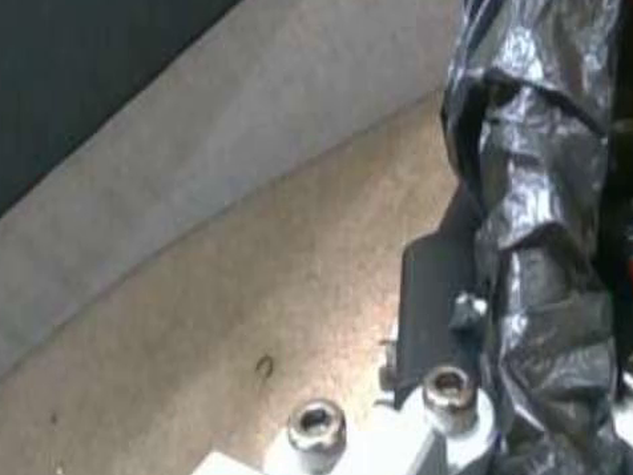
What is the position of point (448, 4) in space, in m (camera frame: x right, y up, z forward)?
(0.107, 0.142, 0.522)

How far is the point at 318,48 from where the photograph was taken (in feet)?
1.722

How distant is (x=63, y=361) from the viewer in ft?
2.204

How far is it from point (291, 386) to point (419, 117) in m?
0.208

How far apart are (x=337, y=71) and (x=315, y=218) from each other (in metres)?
0.103

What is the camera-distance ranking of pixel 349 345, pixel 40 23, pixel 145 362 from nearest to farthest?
pixel 40 23 → pixel 349 345 → pixel 145 362

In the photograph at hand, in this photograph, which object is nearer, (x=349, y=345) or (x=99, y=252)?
(x=349, y=345)

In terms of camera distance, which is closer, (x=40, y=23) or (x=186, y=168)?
(x=40, y=23)

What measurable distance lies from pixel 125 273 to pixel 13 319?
11.0 cm

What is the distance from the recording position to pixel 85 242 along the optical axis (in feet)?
2.009

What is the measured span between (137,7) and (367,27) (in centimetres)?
18.9

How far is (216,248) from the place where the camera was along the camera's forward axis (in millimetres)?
629

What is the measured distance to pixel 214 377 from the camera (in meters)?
0.572

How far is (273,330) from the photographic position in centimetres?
56.1

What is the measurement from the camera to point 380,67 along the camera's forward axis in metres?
0.551

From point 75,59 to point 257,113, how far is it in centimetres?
17.7

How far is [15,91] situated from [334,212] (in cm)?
26.3

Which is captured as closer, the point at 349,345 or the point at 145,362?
the point at 349,345

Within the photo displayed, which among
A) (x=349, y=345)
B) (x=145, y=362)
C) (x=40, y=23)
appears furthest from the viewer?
(x=145, y=362)

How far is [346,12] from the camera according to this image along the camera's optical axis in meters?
0.506

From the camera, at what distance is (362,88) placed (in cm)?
56.3

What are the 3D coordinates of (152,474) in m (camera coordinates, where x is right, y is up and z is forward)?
(-0.134, -0.147, 0.570)

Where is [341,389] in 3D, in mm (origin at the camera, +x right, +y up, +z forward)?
(20, -87, 509)
